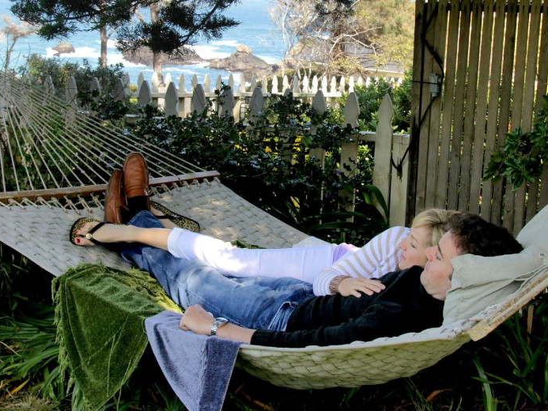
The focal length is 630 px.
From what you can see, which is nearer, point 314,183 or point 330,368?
point 330,368

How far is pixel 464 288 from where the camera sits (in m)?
1.62

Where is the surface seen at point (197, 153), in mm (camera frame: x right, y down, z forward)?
(-460, -310, 3803)

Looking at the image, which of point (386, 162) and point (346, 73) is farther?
point (346, 73)

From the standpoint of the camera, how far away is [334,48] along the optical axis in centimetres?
1597

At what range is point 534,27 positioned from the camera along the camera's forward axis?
119 inches

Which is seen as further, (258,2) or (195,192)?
(258,2)

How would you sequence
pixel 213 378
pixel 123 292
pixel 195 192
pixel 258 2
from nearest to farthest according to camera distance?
pixel 213 378 < pixel 123 292 < pixel 195 192 < pixel 258 2

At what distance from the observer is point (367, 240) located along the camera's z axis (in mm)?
3566

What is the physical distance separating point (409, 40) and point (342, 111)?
10.1 m

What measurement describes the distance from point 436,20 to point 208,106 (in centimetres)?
157

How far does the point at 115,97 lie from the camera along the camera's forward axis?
187 inches

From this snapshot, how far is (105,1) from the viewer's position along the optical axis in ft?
14.2

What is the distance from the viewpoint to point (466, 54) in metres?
3.16

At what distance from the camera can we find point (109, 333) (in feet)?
6.58

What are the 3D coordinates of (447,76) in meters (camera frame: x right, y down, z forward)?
(0.88, -0.66, 3.22)

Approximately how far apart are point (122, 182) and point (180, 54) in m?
2.31

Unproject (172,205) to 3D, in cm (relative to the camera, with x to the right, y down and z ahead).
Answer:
(-49, 0, 306)

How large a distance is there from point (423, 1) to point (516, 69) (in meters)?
0.56

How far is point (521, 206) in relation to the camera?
3.14m

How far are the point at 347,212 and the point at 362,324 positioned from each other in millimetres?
1929

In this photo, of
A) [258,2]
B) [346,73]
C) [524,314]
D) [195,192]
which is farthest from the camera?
[258,2]

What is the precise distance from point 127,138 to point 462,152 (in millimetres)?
1749
